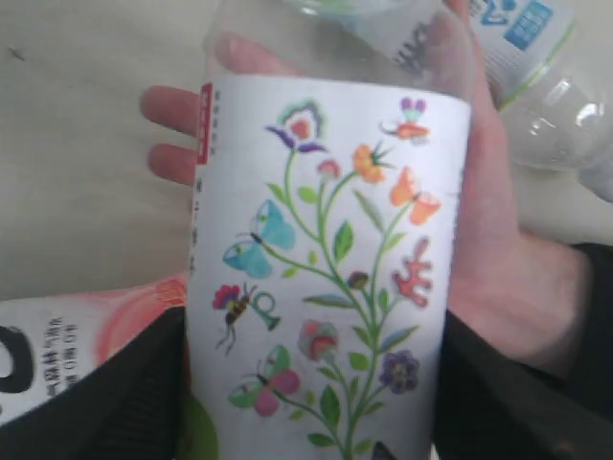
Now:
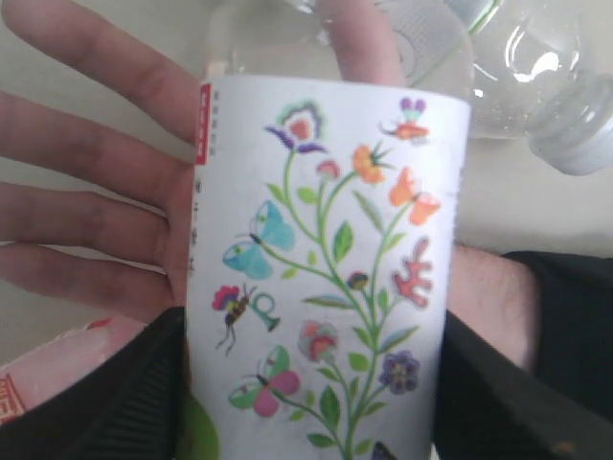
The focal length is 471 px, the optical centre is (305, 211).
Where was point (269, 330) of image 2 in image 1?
moved
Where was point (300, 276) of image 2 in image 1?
moved
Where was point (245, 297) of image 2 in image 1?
moved
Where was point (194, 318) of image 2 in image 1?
moved
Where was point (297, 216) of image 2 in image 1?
moved
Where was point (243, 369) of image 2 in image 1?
moved
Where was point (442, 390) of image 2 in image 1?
on the gripper
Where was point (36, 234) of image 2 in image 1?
hidden
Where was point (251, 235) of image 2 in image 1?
moved
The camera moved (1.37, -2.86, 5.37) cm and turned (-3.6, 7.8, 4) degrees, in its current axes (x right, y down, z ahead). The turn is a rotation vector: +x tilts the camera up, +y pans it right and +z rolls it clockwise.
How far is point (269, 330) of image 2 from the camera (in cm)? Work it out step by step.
Match in image 1: it moved, so can't triangulate
Depth by eye ≈ 8.9 cm
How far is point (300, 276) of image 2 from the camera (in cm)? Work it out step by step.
Match in image 1: it moved, so can't triangulate
Depth by eye ≈ 8.8 cm
